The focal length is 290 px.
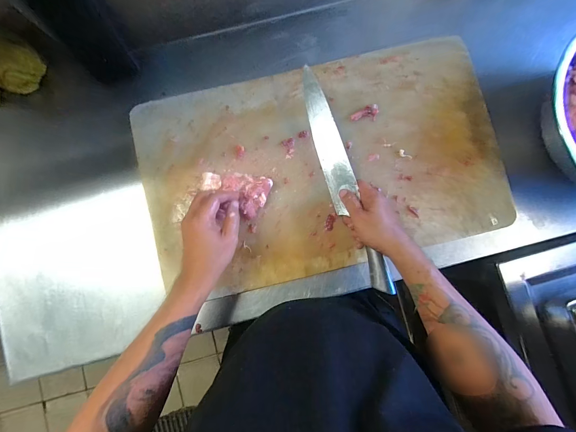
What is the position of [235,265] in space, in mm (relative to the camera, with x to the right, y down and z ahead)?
(-86, 80, 466)

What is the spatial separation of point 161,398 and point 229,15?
59.0 cm

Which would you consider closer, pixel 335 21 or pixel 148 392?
pixel 148 392

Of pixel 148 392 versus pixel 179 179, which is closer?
pixel 148 392

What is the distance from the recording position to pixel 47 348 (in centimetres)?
47.1

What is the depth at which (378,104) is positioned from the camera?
48.7cm

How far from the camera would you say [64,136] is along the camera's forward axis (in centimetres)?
53.0

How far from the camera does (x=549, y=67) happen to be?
0.47m

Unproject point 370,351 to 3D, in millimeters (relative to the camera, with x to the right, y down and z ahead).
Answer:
(86, 142, 298)

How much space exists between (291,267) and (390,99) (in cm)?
33.3

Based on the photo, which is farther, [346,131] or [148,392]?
[346,131]

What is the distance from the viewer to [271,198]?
0.48 metres

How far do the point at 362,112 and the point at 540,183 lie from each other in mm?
331

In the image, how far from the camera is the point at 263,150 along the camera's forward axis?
0.48 meters

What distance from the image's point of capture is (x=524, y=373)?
0.30 meters

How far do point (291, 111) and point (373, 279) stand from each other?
1.023 ft

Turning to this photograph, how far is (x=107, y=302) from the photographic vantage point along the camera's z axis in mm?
476

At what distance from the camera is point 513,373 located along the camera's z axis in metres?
0.30

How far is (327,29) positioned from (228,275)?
0.47 metres

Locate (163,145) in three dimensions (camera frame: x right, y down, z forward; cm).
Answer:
(-21.0, -11.8, 47.9)

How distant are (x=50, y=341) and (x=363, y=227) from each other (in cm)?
54.0
